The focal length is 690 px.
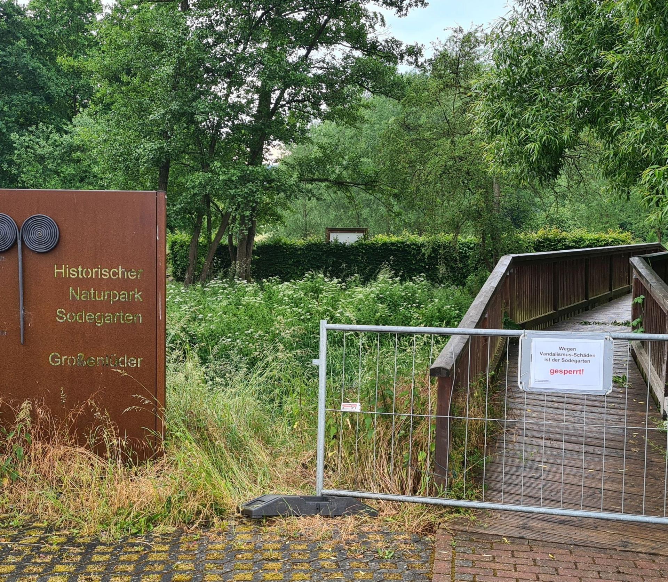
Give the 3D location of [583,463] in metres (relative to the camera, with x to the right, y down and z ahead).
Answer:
(1.82, 1.26, 5.00)

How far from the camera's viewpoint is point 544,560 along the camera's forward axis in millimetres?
3994

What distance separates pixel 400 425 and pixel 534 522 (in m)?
1.13

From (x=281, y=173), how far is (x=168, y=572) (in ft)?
64.1

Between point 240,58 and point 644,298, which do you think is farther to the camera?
point 240,58

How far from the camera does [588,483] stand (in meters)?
5.16

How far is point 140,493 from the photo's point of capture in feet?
15.5

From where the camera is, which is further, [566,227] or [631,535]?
[566,227]

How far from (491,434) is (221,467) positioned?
93.2 inches

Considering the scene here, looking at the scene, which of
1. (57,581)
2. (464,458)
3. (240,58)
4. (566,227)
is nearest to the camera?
(57,581)

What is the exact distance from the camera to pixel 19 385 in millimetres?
5512

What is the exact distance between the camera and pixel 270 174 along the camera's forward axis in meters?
22.3

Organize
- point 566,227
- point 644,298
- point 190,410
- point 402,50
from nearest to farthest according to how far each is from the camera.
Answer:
point 190,410, point 644,298, point 402,50, point 566,227

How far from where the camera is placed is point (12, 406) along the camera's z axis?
5520 millimetres

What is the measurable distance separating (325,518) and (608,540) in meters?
1.81

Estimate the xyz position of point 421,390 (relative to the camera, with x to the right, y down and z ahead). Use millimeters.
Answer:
(714, 820, 5617)

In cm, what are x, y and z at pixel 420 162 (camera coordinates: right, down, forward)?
(243, -362, 1936)

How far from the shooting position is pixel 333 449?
17.2 ft

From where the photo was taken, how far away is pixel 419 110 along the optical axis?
2242cm

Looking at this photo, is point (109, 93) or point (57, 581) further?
point (109, 93)

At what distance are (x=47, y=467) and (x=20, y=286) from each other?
1429mm

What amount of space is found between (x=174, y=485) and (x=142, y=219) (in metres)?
2.06

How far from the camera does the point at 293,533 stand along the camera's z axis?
4.41 m
